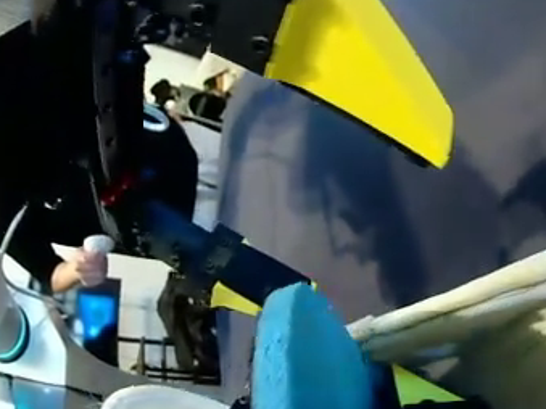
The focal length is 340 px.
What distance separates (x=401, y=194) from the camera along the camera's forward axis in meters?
0.218

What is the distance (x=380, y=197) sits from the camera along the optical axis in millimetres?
238

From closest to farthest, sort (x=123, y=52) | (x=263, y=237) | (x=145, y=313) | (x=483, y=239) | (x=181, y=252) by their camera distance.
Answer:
(x=123, y=52) < (x=181, y=252) < (x=483, y=239) < (x=263, y=237) < (x=145, y=313)

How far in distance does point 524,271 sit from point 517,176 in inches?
4.23

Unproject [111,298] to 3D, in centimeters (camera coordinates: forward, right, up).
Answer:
(257.4, -140.6, -72.4)

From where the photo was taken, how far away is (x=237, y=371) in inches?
16.25

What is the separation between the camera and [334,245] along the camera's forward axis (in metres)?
0.277

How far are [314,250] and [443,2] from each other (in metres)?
0.249

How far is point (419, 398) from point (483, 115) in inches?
6.50

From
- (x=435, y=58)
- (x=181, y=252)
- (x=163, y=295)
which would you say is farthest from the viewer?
(x=163, y=295)

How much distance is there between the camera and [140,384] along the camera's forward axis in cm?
70.9

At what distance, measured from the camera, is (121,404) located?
9.7 centimetres

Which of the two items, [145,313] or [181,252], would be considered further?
[145,313]

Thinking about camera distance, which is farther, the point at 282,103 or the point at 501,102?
the point at 282,103

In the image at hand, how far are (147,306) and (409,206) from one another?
305.0 centimetres

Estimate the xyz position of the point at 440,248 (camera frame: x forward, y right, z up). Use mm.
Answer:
(177, 96, -25)

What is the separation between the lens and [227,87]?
4.126 metres

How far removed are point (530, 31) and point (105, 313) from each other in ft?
9.881

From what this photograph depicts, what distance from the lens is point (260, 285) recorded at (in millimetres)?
126

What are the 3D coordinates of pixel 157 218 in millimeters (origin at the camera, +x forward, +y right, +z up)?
(135, -48, -4)

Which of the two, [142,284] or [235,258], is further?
[142,284]

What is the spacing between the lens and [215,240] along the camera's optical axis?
134mm

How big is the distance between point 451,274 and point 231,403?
387mm
